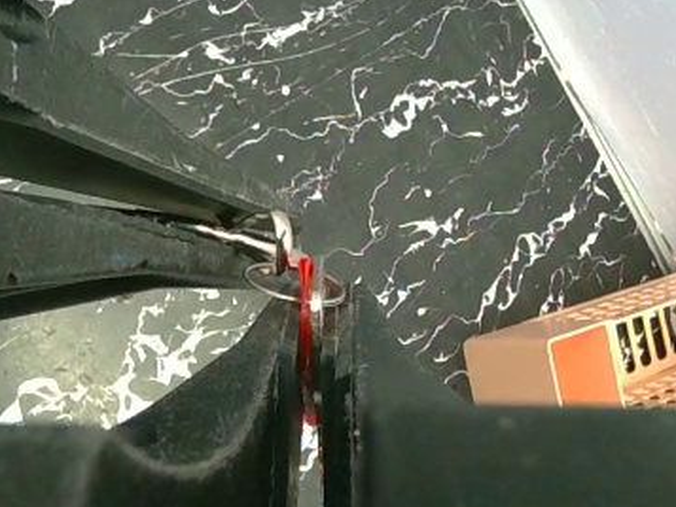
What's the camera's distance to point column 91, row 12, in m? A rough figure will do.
Approximately 0.45 m.

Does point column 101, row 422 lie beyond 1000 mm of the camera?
nope

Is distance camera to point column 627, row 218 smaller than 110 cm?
yep

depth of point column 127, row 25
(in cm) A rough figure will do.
46 cm, roughly.

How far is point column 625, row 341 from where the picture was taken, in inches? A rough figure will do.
Close to 26 in.

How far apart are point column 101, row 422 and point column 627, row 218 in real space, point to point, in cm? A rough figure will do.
Somewhere around 49 cm.

